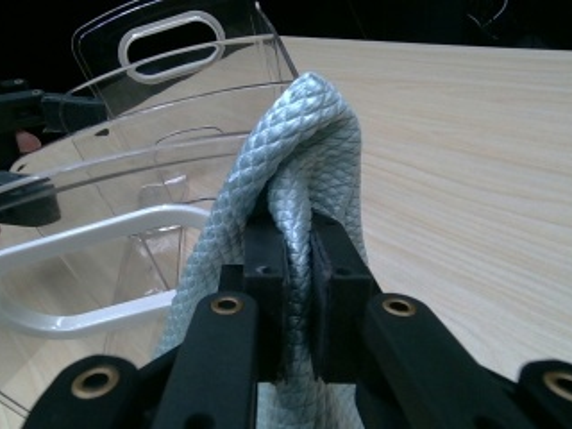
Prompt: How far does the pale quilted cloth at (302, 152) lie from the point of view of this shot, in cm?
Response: 9.4 cm

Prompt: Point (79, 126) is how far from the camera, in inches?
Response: 9.3 in

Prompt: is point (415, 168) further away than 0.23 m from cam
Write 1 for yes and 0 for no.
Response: 1

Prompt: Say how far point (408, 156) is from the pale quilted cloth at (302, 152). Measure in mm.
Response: 251 mm

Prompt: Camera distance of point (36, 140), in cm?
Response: 23.2 cm

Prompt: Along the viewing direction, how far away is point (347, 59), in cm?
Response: 50.6 cm

